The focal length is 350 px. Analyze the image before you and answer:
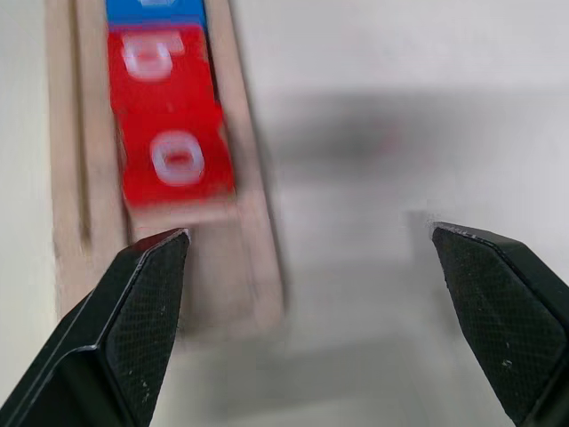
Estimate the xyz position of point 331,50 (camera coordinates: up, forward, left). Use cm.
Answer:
(6.8, 14.6, -2.1)

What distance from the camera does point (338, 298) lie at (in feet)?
0.389

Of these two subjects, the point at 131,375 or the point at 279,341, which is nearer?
the point at 131,375

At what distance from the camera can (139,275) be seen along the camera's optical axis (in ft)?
0.225

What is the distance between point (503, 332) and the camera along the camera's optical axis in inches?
2.79

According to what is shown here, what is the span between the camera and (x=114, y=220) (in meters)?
0.110

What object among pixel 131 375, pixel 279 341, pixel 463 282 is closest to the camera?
pixel 131 375

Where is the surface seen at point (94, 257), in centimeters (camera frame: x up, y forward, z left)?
(-1.4, 10.7, 5.7)

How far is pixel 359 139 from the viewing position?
0.447 ft

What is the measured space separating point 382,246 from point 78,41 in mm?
133

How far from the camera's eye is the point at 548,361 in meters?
0.060

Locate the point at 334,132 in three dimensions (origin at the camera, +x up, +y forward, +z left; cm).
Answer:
(3.1, 13.5, -2.1)

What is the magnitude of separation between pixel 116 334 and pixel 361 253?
0.086m

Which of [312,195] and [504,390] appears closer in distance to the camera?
[504,390]

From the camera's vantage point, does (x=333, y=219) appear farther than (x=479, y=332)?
Yes

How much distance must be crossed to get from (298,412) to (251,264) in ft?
0.155

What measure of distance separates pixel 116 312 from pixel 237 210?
0.062 meters

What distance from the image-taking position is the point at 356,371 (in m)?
0.112

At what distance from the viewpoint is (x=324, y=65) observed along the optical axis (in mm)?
143

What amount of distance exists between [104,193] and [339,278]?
8.2cm

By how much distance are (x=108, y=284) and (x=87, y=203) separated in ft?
0.185

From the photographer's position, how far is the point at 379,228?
12.7 centimetres

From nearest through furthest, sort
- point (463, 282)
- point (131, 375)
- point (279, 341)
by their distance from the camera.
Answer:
point (131, 375) < point (463, 282) < point (279, 341)
